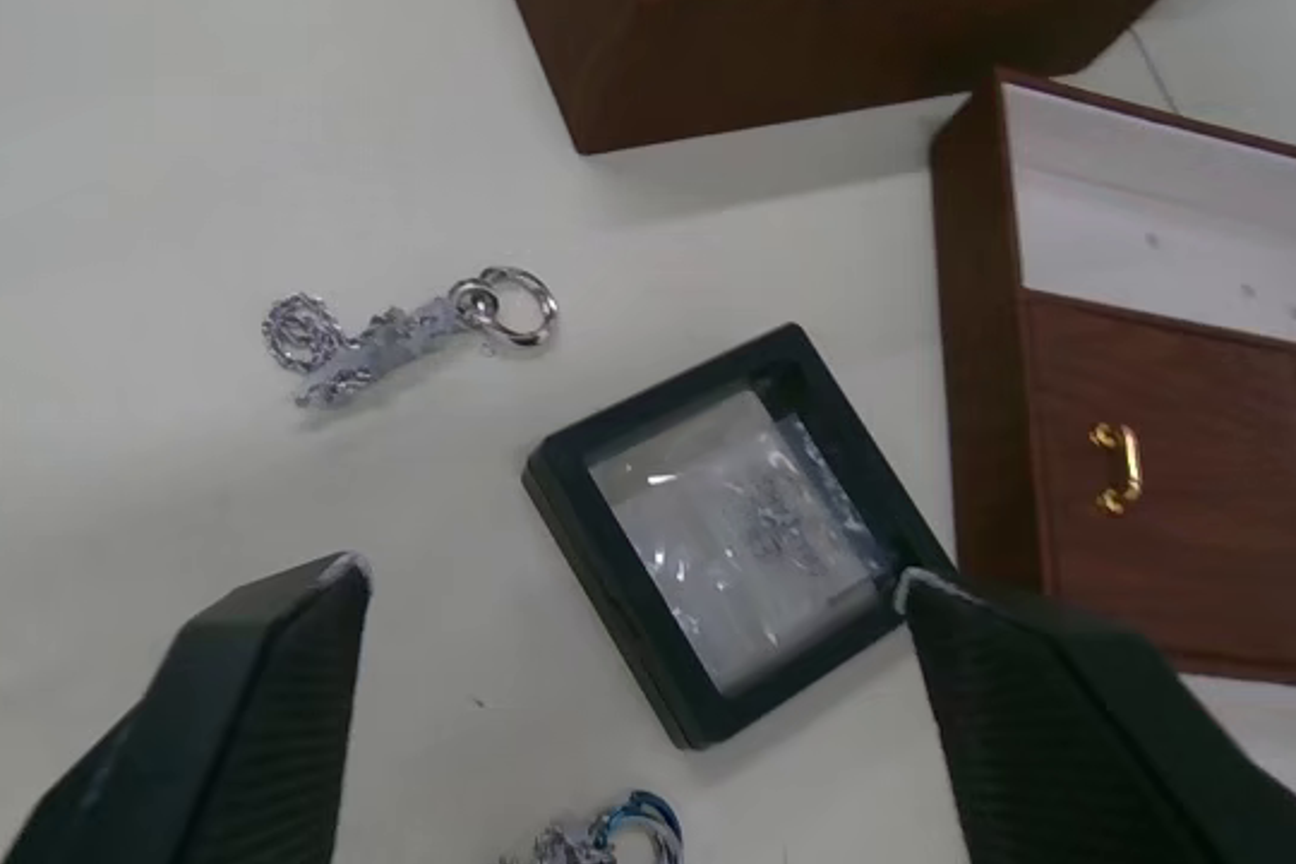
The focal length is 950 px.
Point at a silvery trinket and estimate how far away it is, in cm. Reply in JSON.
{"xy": [306, 337], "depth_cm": 19.5}
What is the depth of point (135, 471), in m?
0.18
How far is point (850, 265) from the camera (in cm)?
23.7
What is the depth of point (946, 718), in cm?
9.8
